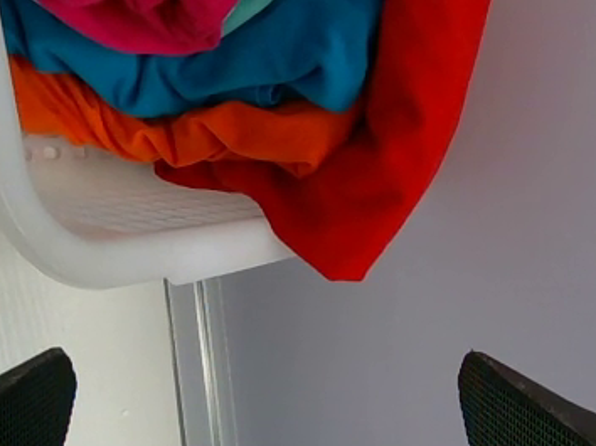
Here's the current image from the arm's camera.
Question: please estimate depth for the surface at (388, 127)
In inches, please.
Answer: 9.7

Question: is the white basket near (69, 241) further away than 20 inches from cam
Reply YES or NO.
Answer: NO

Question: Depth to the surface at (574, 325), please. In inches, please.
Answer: 13.5

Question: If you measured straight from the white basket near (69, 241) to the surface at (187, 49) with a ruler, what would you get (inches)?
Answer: 4.2

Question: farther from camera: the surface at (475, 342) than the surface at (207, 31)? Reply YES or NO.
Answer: YES

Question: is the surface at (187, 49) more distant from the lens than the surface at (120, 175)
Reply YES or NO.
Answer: NO

